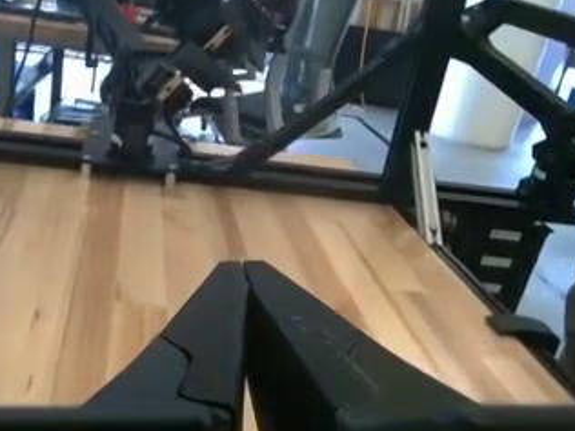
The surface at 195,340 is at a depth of 7.3 cm.
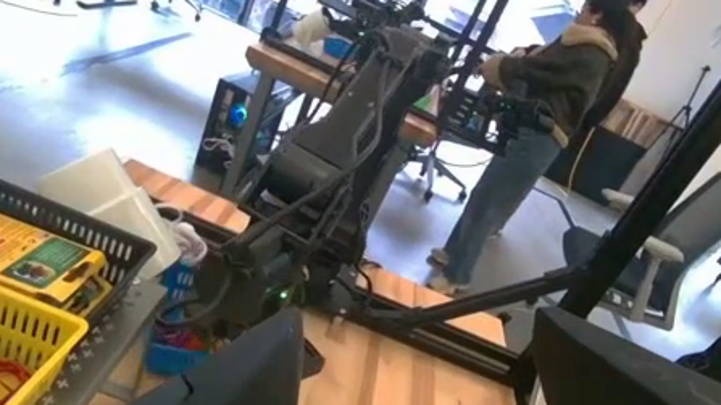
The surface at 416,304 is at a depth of 90.9 cm.
